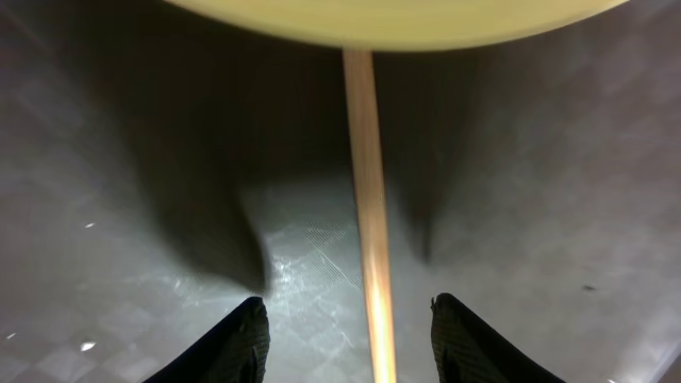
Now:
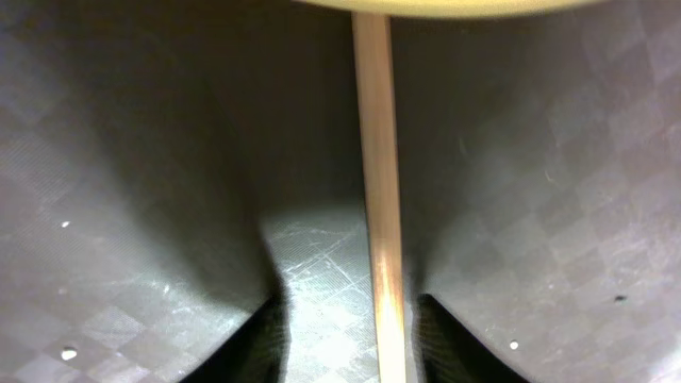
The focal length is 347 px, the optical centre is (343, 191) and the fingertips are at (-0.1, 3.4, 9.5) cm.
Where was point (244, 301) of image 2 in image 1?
[247, 295]
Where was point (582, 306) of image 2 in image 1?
[556, 296]
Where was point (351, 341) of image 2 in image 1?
[345, 332]
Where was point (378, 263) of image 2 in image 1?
[368, 258]
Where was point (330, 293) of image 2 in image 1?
[325, 286]
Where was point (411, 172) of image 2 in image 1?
[394, 177]
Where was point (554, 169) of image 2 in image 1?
[521, 173]
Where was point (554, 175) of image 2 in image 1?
[522, 178]
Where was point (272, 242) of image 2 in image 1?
[272, 240]
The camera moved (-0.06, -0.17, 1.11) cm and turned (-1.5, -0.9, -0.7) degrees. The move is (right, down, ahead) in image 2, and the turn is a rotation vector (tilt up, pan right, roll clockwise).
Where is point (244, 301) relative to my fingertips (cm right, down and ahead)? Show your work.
In image 1: (247, 295)
Lens distortion: small
With the camera's turn undone = (247, 295) rotated by (1.5, 0.9, 0.7) degrees = (252, 284)
Shift in y = 284 - 301 = -17 px
Pixels from centre = 284 - 191 = 93 px
Depth = (focal length * move down - pixels from centre * move ahead) / shift = (347 * (-0.17) - 93 * 1.11) / (-17) = (-58.99 - 103.23) / (-17) = -162.22 / (-17) = 9.5 cm
Right of the camera = (x - centre x) * depth / focal length = (244 - 343) * 9.5 / 347 = -2.7 cm
Down from the camera = (y - centre y) * depth / focal length = (301 - 191) * 9.5 / 347 = 3.0 cm
From the fingertips = (right, down, depth) - fingertips = (-2.7, 3.0, 9.5) - (-0.1, 3.4, 9.5) = (-2.6, -0.4, 0.0) cm
Would the fingertips close on that exact spot? maybe
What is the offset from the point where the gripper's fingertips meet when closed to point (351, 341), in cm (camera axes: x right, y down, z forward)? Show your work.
In image 1: (345, 332)
Lens distortion: small
With the camera's turn undone = (345, 332) rotated by (1.5, 0.9, 0.7) degrees = (349, 322)
Shift in y = 322 - 341 = -19 px
Pixels from centre = 322 - 191 = 131 px
Depth = (focal length * move down - pixels from centre * move ahead) / shift = (347 * (-0.17) - 131 * 1.11) / (-19) = (-58.99 - 145.41) / (-19) = -204.4 / (-19) = 10.8 cm
Right of the camera = (x - centre x) * depth / focal length = (351 - 343) * 10.8 / 347 = 0.2 cm
Down from the camera = (y - centre y) * depth / focal length = (341 - 191) * 10.8 / 347 = 4.7 cm
From the fingertips = (right, down, depth) - fingertips = (0.2, 4.7, 10.8) - (-0.1, 3.4, 9.5) = (0.3, 1.3, 1.3) cm
Would the fingertips close on that exact spot? maybe
